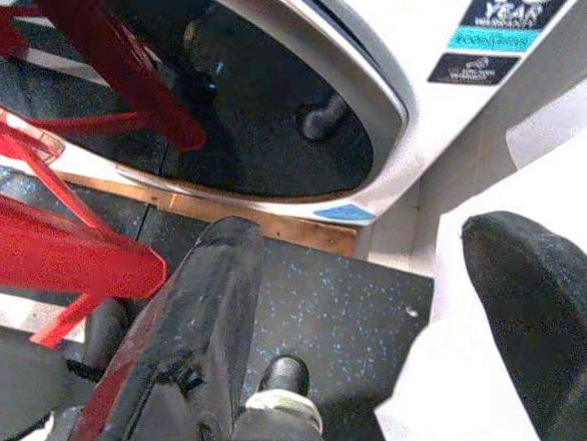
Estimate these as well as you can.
excess range of point <419, 124> relative to point <580, 423> (inches): 9.6
point <404, 242> depth value (inches): 31.3
lens-to-point <479, 259> distance (inches): 3.8
dist point <565, 346> to point <544, 310> (inches): 0.3
